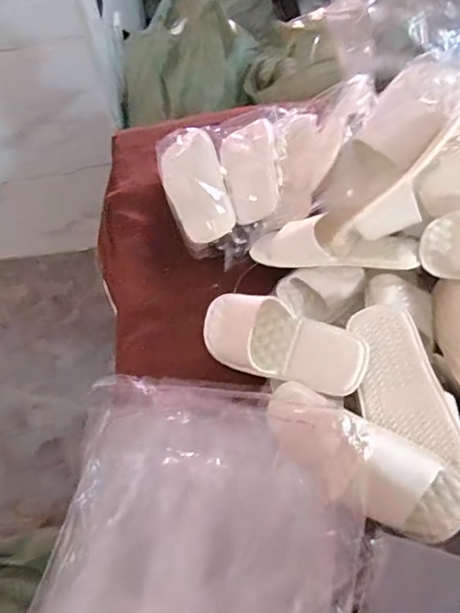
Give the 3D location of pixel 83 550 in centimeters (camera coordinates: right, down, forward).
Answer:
(-15.5, 26.0, 50.9)

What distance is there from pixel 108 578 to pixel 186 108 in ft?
3.978

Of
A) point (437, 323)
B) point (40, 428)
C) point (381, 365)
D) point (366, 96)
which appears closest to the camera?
point (381, 365)

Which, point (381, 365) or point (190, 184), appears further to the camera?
point (190, 184)

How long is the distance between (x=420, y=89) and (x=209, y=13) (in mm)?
853

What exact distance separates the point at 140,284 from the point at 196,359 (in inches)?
6.48

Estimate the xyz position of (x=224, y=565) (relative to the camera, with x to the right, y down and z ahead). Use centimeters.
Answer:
(-0.5, 27.2, 50.2)

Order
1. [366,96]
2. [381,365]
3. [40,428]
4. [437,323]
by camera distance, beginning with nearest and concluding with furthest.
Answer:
[381,365], [437,323], [366,96], [40,428]

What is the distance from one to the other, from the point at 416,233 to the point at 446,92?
0.638 feet

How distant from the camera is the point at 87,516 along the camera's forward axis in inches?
20.42

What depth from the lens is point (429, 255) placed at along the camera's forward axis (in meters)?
0.649

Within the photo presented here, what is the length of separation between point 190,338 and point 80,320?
1.083 metres

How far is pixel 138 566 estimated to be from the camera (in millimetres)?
504

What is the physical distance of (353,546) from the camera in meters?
0.504

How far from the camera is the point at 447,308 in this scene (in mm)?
644

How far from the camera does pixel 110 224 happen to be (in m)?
0.866

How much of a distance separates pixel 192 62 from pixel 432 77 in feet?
2.845

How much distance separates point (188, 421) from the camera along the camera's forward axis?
21.97 inches

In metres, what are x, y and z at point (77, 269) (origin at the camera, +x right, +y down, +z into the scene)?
(-0.564, -0.136, 1.768)

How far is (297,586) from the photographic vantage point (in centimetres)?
49.0

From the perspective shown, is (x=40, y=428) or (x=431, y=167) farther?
(x=40, y=428)

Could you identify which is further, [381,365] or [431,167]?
[431,167]

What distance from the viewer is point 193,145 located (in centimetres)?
87.4
